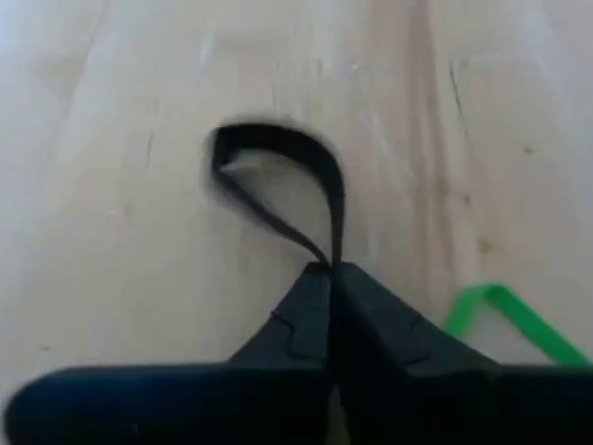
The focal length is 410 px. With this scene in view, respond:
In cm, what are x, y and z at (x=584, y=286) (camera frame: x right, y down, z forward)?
(8.3, 1.8, 11.5)

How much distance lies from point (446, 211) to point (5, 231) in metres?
0.128

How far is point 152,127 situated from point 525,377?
0.408ft

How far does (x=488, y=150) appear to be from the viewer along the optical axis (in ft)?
0.438

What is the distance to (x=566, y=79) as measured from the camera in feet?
0.489

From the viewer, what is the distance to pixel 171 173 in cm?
12.4

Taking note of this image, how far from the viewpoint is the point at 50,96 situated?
0.134 m

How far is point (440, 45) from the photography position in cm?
15.3

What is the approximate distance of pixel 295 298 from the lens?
0.083 metres

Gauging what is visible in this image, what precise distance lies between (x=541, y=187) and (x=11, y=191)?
0.162 meters

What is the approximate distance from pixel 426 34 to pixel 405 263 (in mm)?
95

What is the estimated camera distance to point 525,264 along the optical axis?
0.384 feet

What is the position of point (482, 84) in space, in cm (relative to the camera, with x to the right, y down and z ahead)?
(6.8, -5.0, 14.6)

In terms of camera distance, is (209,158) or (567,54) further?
(567,54)

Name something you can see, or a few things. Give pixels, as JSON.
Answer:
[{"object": "black band", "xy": [274, 173]}, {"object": "green band", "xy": [518, 324]}]

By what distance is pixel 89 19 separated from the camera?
150mm

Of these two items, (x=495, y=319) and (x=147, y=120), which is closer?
(x=495, y=319)

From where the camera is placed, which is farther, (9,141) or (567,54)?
(567,54)
